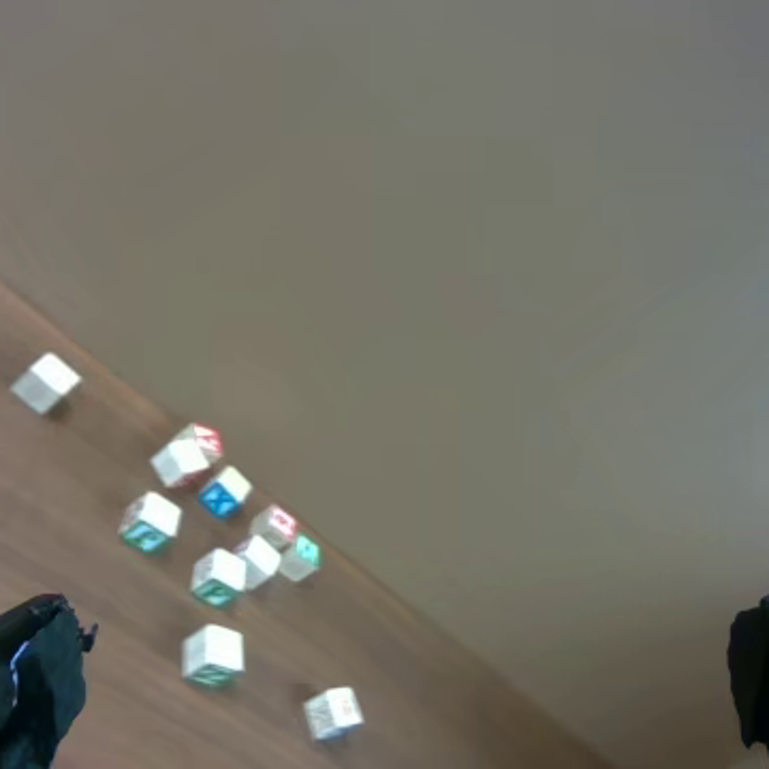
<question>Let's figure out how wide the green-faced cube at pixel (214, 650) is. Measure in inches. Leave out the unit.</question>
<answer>1.7</answer>
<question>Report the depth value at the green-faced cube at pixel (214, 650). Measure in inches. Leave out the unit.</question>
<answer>19.7</answer>
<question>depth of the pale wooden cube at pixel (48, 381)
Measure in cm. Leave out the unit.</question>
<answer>53.1</answer>
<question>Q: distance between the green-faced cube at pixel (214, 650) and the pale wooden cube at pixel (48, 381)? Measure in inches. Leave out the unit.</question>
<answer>9.5</answer>
